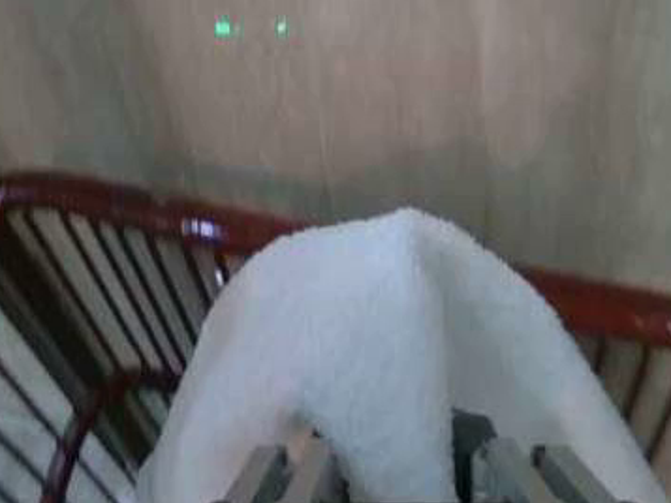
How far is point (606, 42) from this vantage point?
25.3 centimetres

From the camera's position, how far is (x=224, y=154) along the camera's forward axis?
0.383 m

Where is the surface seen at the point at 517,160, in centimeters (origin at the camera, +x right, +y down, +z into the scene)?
(9.3, -3.6, 31.0)

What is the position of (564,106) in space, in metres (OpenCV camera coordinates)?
(0.107, -0.051, 0.280)

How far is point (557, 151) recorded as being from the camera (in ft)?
0.977

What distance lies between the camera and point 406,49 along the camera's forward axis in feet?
0.957

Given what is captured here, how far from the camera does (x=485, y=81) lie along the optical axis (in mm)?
287

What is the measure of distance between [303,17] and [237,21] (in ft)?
0.125

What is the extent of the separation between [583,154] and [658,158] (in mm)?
34

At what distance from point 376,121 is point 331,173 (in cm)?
4.8

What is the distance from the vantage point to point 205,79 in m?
0.349

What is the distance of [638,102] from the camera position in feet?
0.870

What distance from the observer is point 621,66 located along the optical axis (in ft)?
0.846

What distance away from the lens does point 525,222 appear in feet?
1.098

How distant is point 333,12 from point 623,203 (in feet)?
0.533

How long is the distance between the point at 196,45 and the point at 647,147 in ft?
0.769

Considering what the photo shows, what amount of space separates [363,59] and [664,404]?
0.207 metres

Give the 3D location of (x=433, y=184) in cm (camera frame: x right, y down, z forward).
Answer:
(5.4, -2.9, 34.2)
